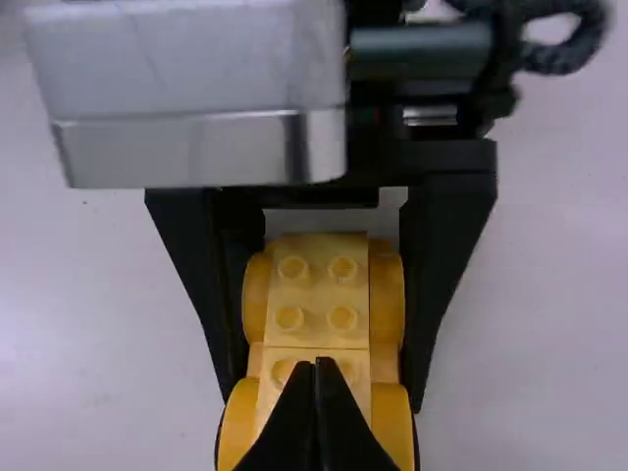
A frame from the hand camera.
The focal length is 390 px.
Query: Point (537, 258) and point (433, 400): which one is nearer to the camera?
Result: point (433, 400)
Query: Distance of point (228, 199) from the lens?
Result: 12.9 cm
Query: How much distance lies between point (273, 300) and point (151, 430), point to point?
Result: 7.4 cm
